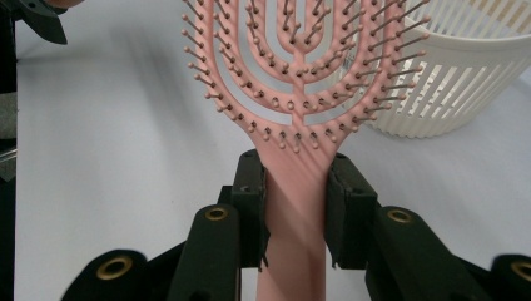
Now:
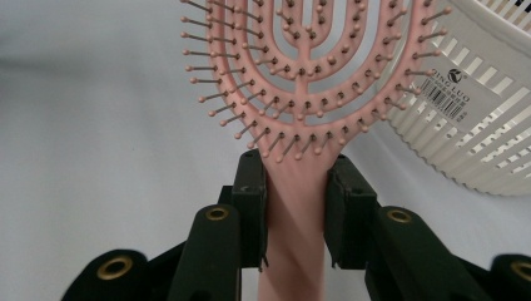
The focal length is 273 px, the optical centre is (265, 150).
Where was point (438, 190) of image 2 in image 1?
[367, 139]
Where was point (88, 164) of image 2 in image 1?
[99, 148]
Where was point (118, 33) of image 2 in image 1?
[117, 50]
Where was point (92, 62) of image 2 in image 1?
[98, 74]
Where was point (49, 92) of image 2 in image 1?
[70, 101]
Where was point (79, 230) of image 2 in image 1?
[96, 192]
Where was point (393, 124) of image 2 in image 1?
hidden
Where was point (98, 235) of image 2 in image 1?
[108, 194]
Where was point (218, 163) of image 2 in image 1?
[192, 137]
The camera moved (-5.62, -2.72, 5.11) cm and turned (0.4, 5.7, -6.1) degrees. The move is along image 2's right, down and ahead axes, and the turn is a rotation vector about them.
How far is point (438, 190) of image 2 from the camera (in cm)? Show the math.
In image 1: (367, 139)
Lens distortion: small
Without the rotation = (367, 139) rotated by (-0.4, -5.7, 6.1) degrees = (338, 150)
Shift in x = 338 - 438 = -100 px
Pixels from centre = 338 - 265 = 73 px
Depth = (focal length · move right - pixels from centre · move ahead) / shift = (273 · (-5.62) - 73 · 5.11) / (-100) = (-1534.26 - 373.03) / (-100) = -1907.29 / (-100) = 19.1 cm
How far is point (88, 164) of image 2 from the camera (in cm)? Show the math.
In image 1: (99, 148)
Lens distortion: small
Without the rotation = (99, 148) rotated by (-0.4, -5.7, 6.1) degrees = (61, 129)
Shift in y = 129 - 164 = -35 px
Pixels from centre = 129 - 150 = -21 px
Depth = (focal length · move down - pixels from centre · move ahead) / shift = (273 · (-2.72) - (-21) · 5.11) / (-35) = (-742.56 - (-107.31)) / (-35) = -635.25 / (-35) = 18.1 cm
